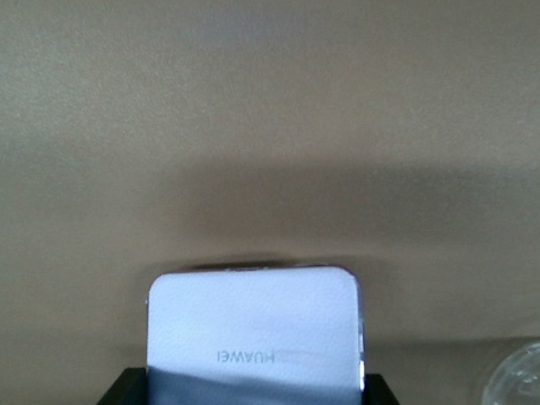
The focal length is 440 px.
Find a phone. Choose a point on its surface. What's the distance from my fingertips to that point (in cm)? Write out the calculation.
Where the fingertips would meet: at (258, 387), depth ≈ 16.4 cm
Phone: at (255, 350), depth ≈ 14.0 cm
Ahead = object depth - fingertip depth = 14.0 - 16.4 = -2.4 cm
Right of the fingertips ≈ 0.1 cm
Down from the fingertips ≈ -2.1 cm
Total distance = sqrt(ahead^2 + right^2 + down^2) = sqrt((-2.4)^2 + 0.1^2 + (-2.1)^2) = 3.2 cm
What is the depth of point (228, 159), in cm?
16.6
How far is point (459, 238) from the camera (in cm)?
17.8
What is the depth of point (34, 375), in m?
0.177
